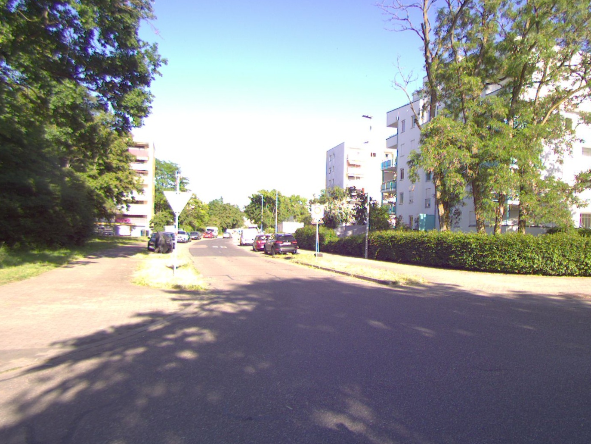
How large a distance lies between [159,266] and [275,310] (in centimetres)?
953

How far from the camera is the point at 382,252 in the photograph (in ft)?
80.5

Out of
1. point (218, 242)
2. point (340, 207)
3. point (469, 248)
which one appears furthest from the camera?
point (340, 207)

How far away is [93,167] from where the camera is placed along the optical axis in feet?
138

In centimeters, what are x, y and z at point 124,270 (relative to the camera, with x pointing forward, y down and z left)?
(1543, 163, 591)

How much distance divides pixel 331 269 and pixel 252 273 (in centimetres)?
423

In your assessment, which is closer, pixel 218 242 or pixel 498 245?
pixel 498 245

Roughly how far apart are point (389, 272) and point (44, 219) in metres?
20.6

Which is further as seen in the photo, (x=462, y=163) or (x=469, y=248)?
(x=462, y=163)

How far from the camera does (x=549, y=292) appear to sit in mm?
11288

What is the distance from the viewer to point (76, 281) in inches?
472

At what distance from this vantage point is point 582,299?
10230mm

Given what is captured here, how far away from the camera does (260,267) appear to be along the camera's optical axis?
18150mm

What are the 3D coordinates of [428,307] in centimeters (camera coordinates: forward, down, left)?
(883, 177, -287)

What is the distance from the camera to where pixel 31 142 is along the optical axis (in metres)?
29.9

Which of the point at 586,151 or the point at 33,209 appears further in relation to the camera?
the point at 586,151

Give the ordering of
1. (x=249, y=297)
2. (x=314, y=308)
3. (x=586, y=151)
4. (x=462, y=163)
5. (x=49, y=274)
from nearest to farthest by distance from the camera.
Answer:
(x=314, y=308) → (x=249, y=297) → (x=49, y=274) → (x=462, y=163) → (x=586, y=151)

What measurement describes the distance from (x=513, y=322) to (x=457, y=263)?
1170 cm

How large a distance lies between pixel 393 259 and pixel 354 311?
1480 centimetres

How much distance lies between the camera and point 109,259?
19678 mm

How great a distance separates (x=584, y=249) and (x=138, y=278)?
1568 cm

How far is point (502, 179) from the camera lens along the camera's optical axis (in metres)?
18.9

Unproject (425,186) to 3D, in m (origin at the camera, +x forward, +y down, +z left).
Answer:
(45.37, -3.74, -14.30)
